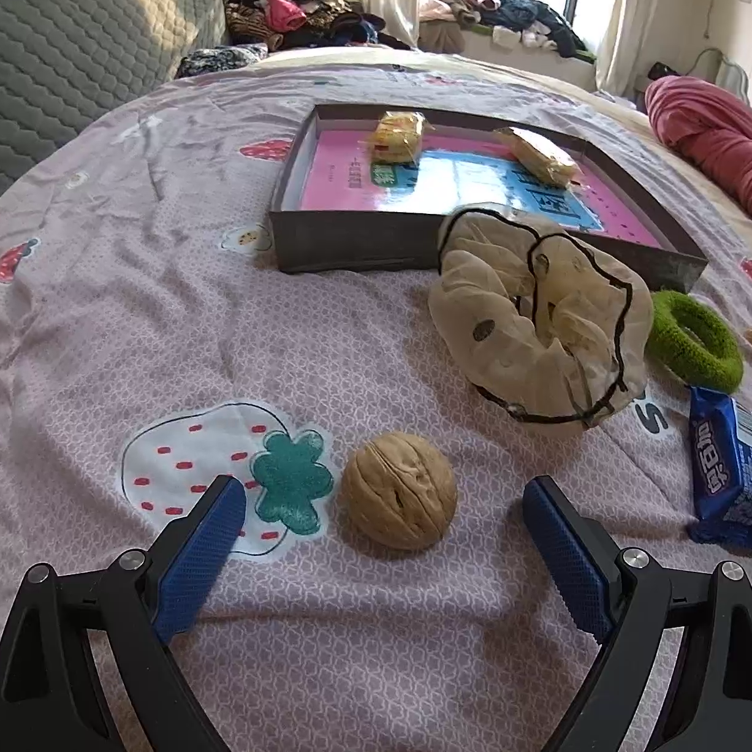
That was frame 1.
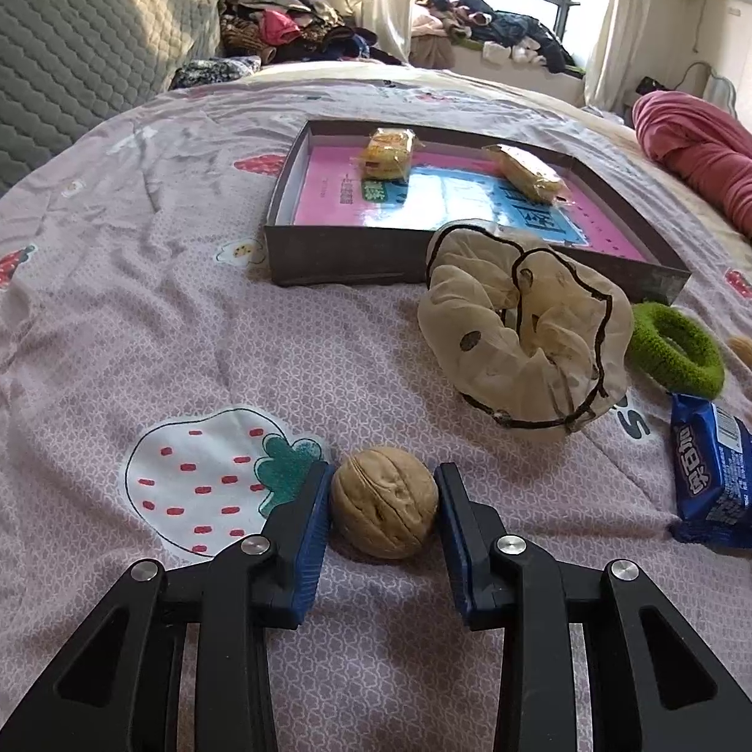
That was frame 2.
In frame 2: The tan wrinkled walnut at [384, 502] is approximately 1.2 inches in width.
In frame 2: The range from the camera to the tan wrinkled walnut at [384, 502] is 3.9 inches.
